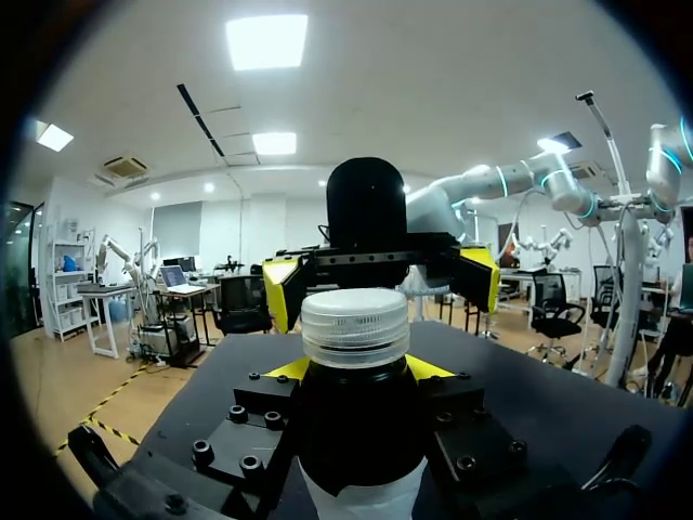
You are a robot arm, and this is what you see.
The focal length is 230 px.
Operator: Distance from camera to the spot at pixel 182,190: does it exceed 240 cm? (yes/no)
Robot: yes
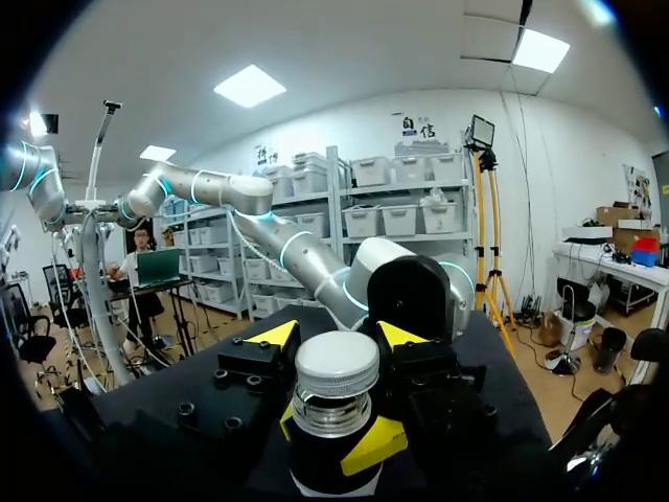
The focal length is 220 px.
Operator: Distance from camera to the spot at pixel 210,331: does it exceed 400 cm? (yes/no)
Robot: no
